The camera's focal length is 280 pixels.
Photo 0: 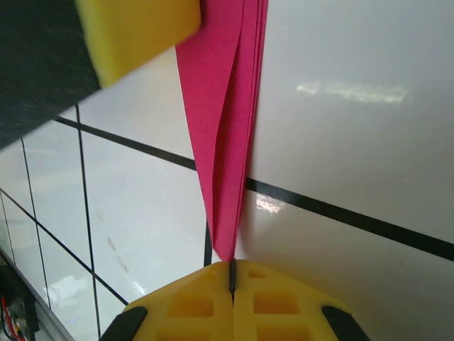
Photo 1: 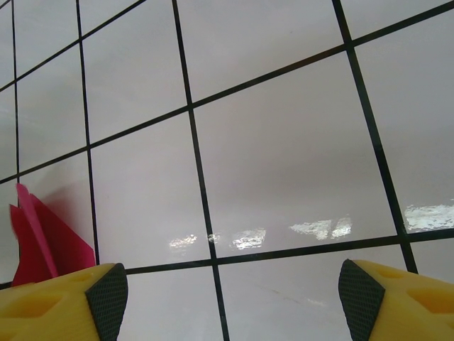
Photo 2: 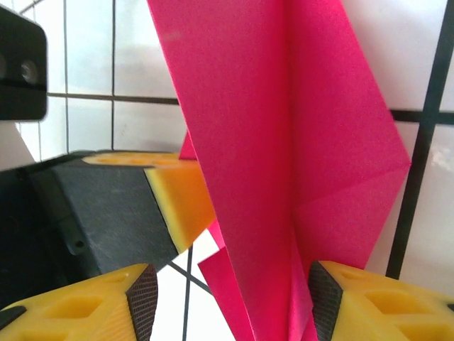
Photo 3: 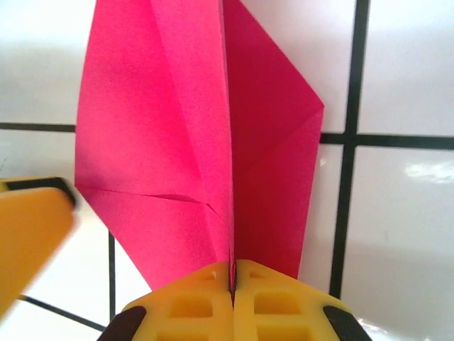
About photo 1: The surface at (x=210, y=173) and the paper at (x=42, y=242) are 15.6 cm apart.
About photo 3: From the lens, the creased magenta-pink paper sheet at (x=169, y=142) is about 10.9 cm away.
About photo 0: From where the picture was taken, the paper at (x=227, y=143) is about 8.7 cm away.
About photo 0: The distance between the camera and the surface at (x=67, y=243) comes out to 20.9 cm.
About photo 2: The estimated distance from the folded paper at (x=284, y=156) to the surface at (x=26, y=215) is 9.7 cm.
